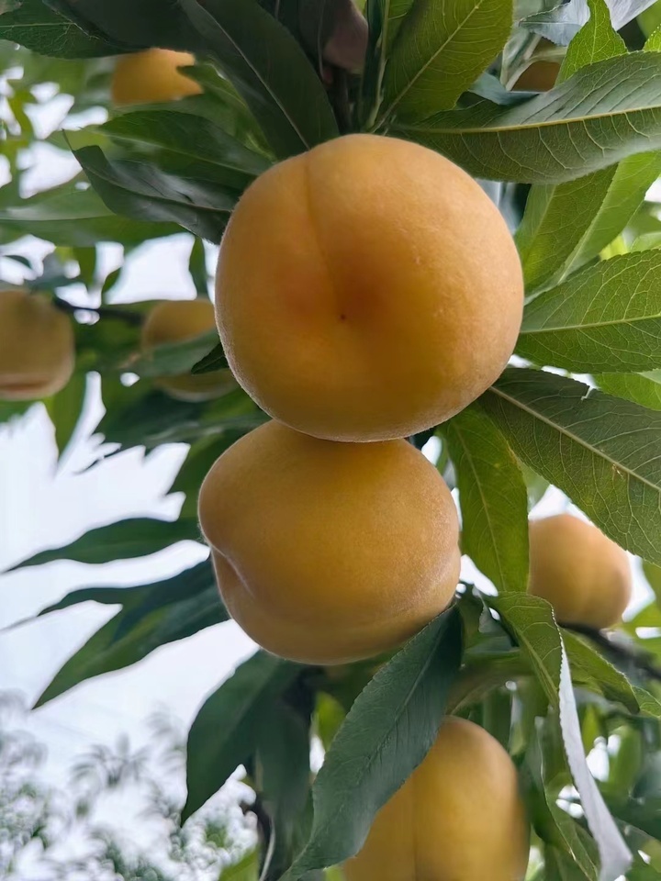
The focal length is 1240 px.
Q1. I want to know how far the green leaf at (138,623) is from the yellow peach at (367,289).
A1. Looks like 0.212 m.

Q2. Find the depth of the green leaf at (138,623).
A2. Somewhere near 0.443 m.

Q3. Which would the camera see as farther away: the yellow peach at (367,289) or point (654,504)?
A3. That would be point (654,504).

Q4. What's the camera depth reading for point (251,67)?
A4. Looks like 0.306 m.

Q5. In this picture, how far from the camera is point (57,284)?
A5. Looks like 0.495 m.

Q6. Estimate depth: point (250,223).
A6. Looks like 0.277 m.

